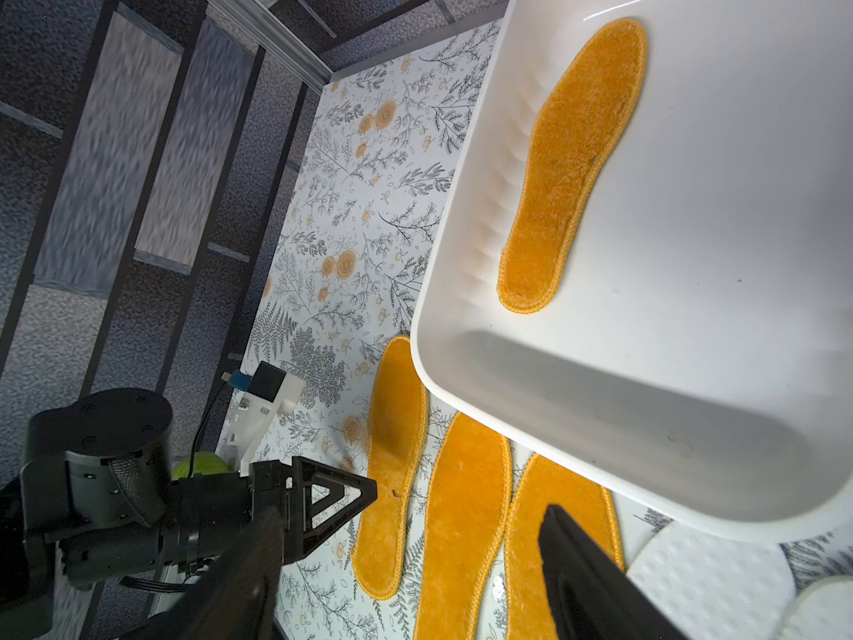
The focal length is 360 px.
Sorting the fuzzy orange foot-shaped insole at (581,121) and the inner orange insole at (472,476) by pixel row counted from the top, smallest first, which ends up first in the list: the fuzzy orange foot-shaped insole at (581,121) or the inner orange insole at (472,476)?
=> the fuzzy orange foot-shaped insole
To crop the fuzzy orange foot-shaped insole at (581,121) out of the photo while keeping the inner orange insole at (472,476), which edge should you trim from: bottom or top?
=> top
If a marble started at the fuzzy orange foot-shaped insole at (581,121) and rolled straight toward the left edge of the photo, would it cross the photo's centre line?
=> yes
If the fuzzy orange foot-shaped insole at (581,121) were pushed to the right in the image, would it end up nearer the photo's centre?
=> no
